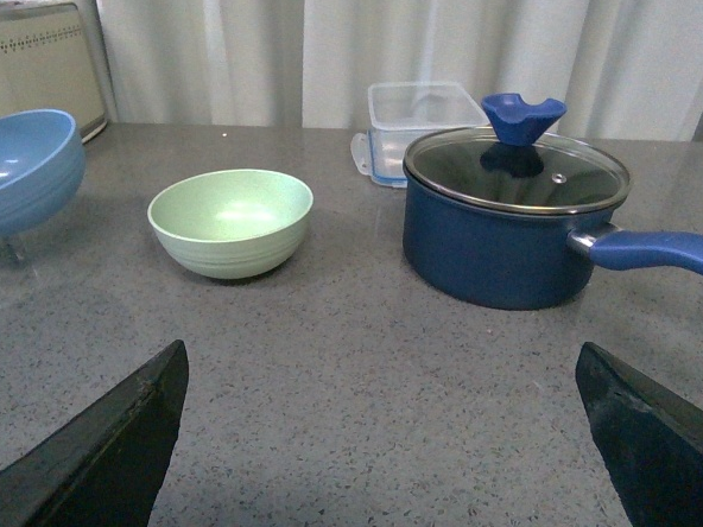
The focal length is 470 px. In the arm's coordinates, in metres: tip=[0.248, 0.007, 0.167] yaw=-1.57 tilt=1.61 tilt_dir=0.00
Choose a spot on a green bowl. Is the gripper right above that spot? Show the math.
Green bowl: at (229, 224)
Spot straight below the gripper: below the picture
Gap right in the picture ≈ -0.109 m
Gap up in the picture ≈ 0.320 m
Picture right, in the arm's axes = (cos(yaw), sin(yaw)) = (cos(-1.57), sin(-1.57)) = (0.001, -1.000)
Picture up, in the arm's axes = (-sin(yaw), cos(yaw)) = (1.000, 0.001)
Move = gap right · picture right + gap up · picture up = -0.109 · (0.001, -1.000) + 0.320 · (1.000, 0.001) = (0.320, 0.109) m
Goal = tip + move = (0.248, 0.007) + (0.320, 0.109) = (0.568, 0.116) m
Distance to move = √(0.320² + 0.109²) = 0.338 m
Lined up (within 0.02 m)? 0.338 ≥ 0.02, so no
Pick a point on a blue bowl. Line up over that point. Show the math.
Blue bowl: at (7, 199)
Spot straight below the gripper: below the picture
Gap right in the picture ≈ -0.242 m
Gap up in the picture ≈ 0.232 m
Picture right, in the arm's axes = (cos(yaw), sin(yaw)) = (cos(-1.57), sin(-1.57)) = (0.001, -1.000)
Picture up, in the arm's axes = (-sin(yaw), cos(yaw)) = (1.000, 0.001)
Move = gap right · picture right + gap up · picture up = -0.242 · (0.001, -1.000) + 0.232 · (1.000, 0.001) = (0.232, 0.242) m
Goal = tip + move = (0.248, 0.007) + (0.232, 0.242) = (0.480, 0.249) m
Distance to move = √(0.232² + 0.242²) = 0.335 m
Lined up before moving (within 0.02 m)? 0.335 ≥ 0.02, so no
